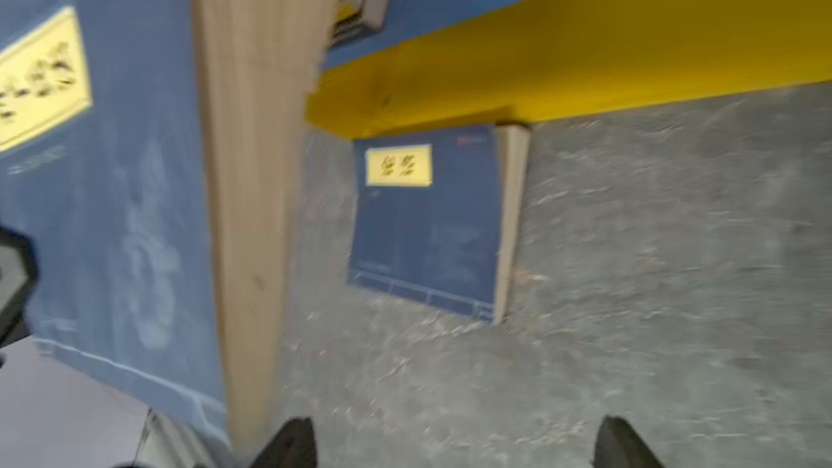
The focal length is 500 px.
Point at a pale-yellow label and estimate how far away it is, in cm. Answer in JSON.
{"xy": [28, 90], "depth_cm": 18.0}
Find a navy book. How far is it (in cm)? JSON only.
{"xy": [438, 183], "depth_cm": 39.5}
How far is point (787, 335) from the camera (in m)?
0.231
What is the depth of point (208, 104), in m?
0.121
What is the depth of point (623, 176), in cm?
30.8
